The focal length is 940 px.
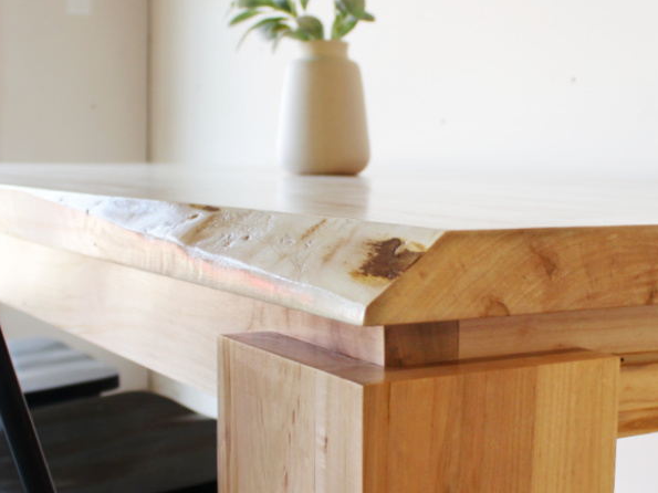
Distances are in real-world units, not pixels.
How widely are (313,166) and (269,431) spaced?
978 mm

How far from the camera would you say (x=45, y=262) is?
3.02 ft

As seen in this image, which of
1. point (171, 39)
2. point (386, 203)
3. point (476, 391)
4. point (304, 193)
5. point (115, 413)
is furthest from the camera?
point (171, 39)

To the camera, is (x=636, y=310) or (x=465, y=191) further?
(x=465, y=191)

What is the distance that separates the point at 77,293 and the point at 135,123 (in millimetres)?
2209

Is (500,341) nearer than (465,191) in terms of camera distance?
Yes

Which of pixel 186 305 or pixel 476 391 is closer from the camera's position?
pixel 476 391

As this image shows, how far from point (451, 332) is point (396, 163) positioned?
60.3 inches

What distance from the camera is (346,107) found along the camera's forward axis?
4.57ft

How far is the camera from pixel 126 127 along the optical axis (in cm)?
296

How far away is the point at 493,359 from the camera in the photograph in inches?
15.4

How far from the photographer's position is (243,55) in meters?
2.47

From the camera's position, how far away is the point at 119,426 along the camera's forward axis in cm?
121

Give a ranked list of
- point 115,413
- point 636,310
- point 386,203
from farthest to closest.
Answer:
point 115,413, point 386,203, point 636,310

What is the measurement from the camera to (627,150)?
1.38 m

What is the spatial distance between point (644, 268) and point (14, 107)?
8.74 feet

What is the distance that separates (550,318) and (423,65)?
147 centimetres

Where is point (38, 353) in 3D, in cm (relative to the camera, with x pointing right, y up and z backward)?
(-51, -19, -171)

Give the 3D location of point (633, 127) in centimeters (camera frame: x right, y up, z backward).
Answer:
(45, 18, -137)

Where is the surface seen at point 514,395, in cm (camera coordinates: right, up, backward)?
(8, -6, -38)

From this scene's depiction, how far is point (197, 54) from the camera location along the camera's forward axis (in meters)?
2.71

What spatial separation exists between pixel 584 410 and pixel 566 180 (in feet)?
2.69

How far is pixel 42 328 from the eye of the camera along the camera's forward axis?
114 inches
